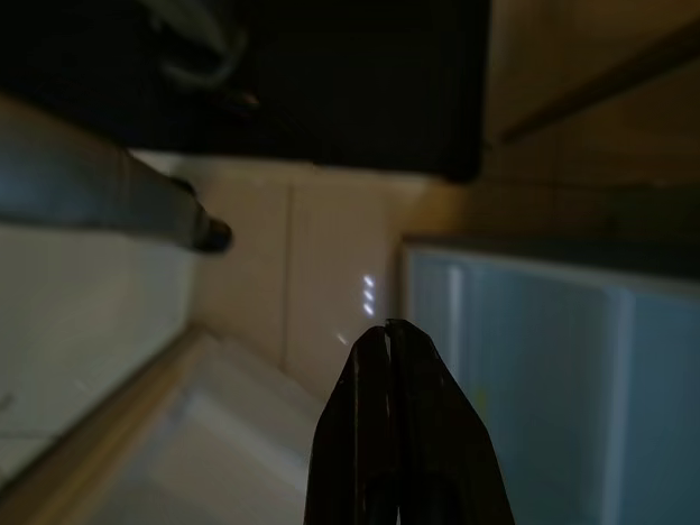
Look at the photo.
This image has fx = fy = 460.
From this vantage point, how far off is the surface at 601,150?
A. 13.5 inches
B. 38.2 inches
C. 22.7 inches
D. 8.0 inches
B
At what distance from the camera does the surface at 405,293 appear?
A. 9.7 inches
B. 36.5 inches
C. 23.5 inches
D. 15.1 inches
B
What depth would a depth sensor at the camera report for the surface at 489,181?
A. 37.3 inches
B. 18.1 inches
C. 76.7 inches
D. 8.8 inches
A
I want to know how far the surface at 494,172 is from the surface at 405,293.
A. 8.1 inches
B. 12.4 inches
B
How far from the camera would you say the surface at 623,211 is?
A. 4.4 inches
B. 9.1 inches
C. 37.9 inches
D. 18.5 inches
C
Along the viewing direction, how far away is the surface at 494,172?
A. 37.2 inches
B. 77.8 inches
A
